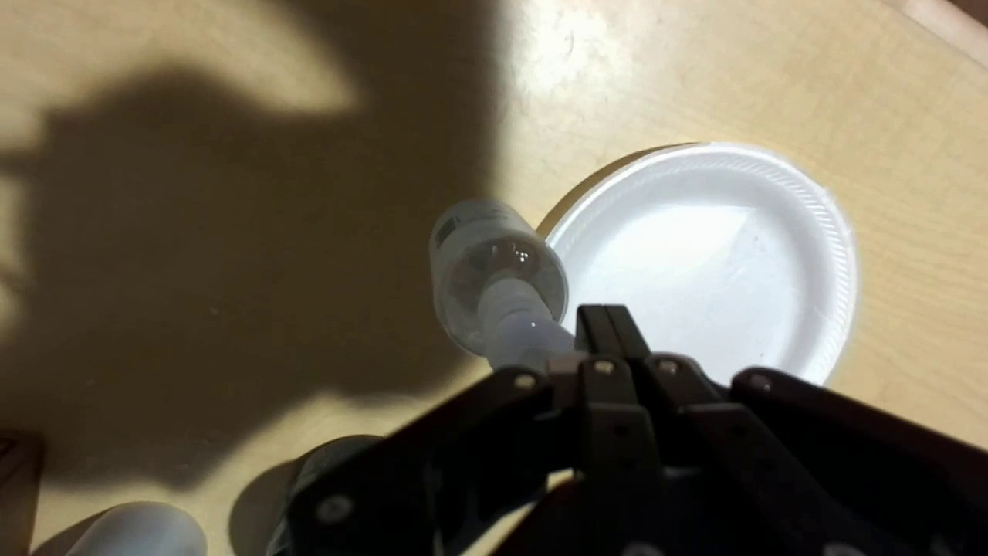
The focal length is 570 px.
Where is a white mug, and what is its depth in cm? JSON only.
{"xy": [143, 530], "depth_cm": 32.4}
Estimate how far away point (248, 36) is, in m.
0.279
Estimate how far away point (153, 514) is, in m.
0.336
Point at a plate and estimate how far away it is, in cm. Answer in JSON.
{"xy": [705, 266], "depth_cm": 35.3}
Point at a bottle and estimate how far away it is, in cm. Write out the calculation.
Position in the image: (497, 283)
Edges: (433, 294), (566, 278)
Span in the image = sqrt((566 - 433)^2 + (294 - 278)^2) = 134 px
Physical span ≈ 5.6 cm
Distance = focal length * physical span / span in the image = 570 * 5.6 / 134 = 23.8 cm
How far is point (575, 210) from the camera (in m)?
0.318
